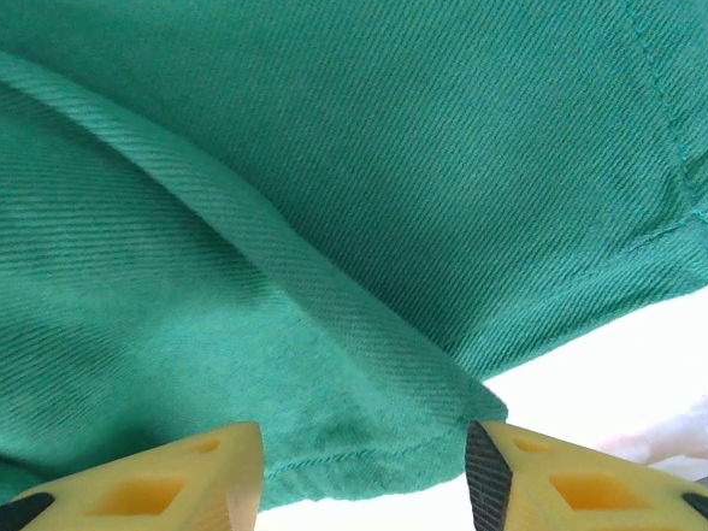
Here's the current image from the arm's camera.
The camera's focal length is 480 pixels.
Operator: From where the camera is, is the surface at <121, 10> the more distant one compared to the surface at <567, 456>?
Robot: Yes
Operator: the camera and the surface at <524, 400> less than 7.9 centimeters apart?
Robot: No
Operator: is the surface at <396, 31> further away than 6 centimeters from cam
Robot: Yes
